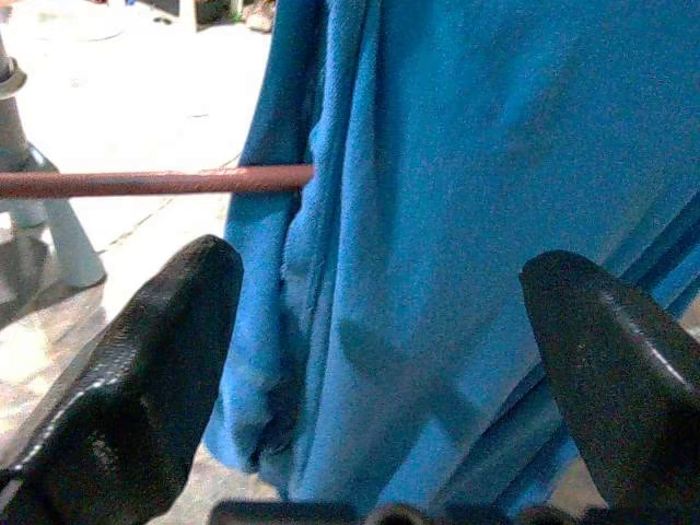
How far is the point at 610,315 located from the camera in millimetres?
71

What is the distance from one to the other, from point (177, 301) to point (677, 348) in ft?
0.246

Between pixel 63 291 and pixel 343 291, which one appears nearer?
pixel 343 291

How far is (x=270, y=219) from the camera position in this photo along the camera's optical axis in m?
0.139

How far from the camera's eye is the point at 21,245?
934mm

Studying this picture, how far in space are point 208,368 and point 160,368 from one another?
1.7 cm

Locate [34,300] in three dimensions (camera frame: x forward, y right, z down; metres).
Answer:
(0.878, -0.631, 0.085)

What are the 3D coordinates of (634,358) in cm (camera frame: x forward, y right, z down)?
(6.5, 4.2, 1.5)

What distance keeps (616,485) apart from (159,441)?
7.0cm

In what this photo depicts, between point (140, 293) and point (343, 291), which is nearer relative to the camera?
point (140, 293)

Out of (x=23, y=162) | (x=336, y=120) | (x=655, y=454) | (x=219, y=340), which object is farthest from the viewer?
(x=23, y=162)

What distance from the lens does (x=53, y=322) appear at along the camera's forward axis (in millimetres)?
862

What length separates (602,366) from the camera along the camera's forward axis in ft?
0.239

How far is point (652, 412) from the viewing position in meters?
0.062

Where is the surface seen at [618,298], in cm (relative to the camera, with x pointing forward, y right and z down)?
(7.3, 4.4, 0.7)

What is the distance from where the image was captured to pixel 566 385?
0.082 meters

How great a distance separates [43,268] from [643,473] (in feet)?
3.586

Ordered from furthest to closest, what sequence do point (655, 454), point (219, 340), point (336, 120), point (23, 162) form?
point (23, 162)
point (336, 120)
point (219, 340)
point (655, 454)

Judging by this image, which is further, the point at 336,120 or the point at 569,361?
the point at 336,120

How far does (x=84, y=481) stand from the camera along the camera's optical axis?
0.056 m

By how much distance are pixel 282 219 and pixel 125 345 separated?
0.282 ft

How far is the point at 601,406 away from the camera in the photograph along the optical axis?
73 mm
